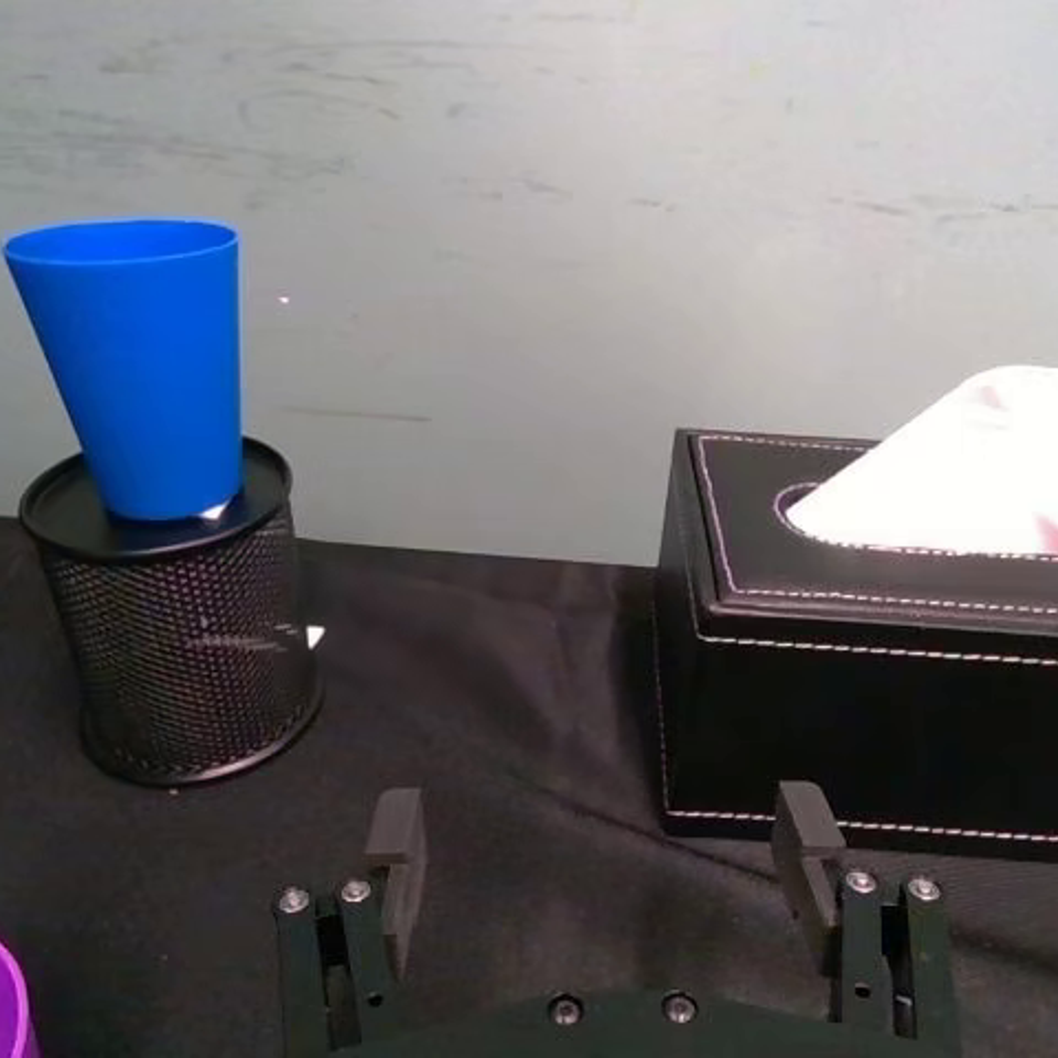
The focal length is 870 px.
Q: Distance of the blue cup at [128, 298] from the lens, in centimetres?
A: Approx. 22.7 cm.
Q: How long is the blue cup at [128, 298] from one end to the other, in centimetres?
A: Approx. 9.2 cm.
